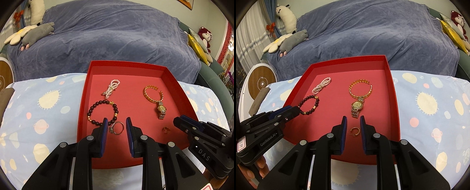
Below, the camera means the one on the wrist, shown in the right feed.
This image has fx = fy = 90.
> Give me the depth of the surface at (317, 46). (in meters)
0.647
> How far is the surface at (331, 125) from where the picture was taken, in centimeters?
17.2
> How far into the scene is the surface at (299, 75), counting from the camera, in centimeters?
82.4
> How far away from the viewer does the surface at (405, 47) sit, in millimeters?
502
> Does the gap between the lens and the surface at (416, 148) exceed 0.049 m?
yes
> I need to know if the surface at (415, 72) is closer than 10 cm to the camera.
no
